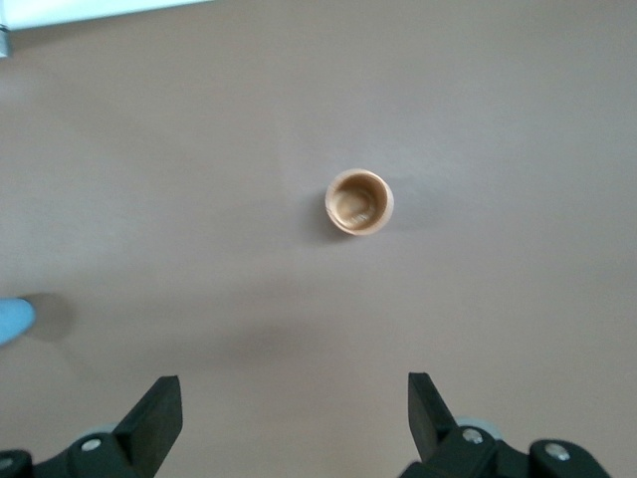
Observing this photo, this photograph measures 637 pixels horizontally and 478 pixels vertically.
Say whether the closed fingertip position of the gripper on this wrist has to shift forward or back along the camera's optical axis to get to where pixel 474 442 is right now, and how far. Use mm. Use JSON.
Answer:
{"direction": "back", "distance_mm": 64}

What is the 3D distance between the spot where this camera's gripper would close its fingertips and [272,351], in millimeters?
478

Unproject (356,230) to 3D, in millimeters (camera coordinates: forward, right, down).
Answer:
(515, 48, -13)

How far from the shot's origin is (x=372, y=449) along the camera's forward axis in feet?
2.058

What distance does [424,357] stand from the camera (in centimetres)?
61.7

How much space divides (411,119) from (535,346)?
0.410 m

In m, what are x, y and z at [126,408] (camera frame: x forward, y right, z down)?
(0.633, -0.322, 0.279)

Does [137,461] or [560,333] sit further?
[560,333]

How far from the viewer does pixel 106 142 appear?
2.004ft

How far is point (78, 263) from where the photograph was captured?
2.042 ft

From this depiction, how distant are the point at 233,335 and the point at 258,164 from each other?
276 millimetres

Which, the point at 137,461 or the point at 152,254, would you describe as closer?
the point at 137,461

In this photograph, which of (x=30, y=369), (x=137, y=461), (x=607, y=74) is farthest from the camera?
(x=30, y=369)

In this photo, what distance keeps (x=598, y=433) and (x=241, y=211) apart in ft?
2.220

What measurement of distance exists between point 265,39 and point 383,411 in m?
0.621

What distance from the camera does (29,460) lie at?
10.0cm

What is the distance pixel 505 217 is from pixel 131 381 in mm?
659

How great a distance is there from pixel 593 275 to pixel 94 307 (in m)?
0.805

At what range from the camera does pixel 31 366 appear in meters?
0.633

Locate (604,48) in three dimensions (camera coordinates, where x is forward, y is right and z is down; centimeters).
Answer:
(58.5, 43.4, -29.4)

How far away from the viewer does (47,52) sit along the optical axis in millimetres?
605

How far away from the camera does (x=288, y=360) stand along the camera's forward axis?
0.623 metres

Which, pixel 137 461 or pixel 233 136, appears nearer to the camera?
pixel 137 461

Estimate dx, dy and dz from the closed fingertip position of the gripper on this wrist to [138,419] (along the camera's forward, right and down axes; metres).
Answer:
(-0.048, -0.044, -0.005)

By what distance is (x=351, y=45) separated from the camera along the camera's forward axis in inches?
23.35

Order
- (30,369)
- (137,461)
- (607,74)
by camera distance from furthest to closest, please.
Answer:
1. (30,369)
2. (607,74)
3. (137,461)

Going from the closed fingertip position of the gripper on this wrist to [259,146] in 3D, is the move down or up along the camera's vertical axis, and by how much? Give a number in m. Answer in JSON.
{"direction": "up", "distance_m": 0.207}
